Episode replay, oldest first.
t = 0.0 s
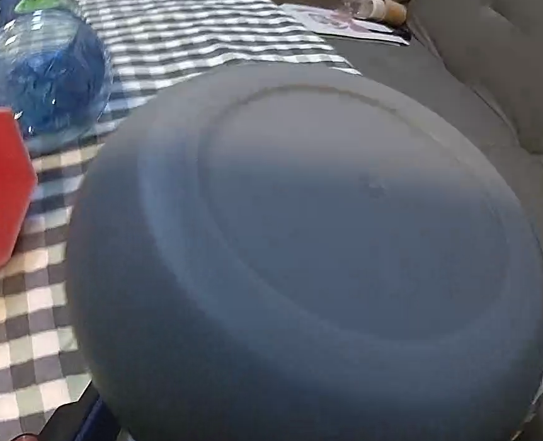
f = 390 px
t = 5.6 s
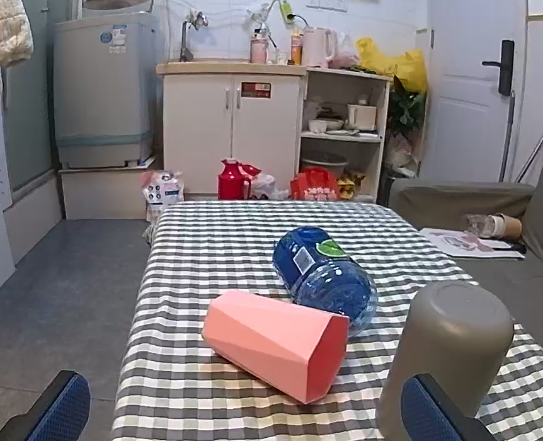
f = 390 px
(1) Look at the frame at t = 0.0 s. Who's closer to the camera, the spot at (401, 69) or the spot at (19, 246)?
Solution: The spot at (19, 246)
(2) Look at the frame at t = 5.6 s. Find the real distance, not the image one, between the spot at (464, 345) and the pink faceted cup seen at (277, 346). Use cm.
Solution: 11.7 centimetres
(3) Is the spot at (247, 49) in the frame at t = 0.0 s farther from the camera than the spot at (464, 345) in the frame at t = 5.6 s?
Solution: Yes
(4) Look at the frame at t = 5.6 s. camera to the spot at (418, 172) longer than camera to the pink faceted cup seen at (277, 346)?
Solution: Yes
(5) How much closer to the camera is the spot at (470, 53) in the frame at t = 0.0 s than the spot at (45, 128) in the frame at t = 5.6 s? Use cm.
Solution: 86.3 centimetres
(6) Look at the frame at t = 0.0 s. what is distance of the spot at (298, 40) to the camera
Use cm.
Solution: 30.4 centimetres
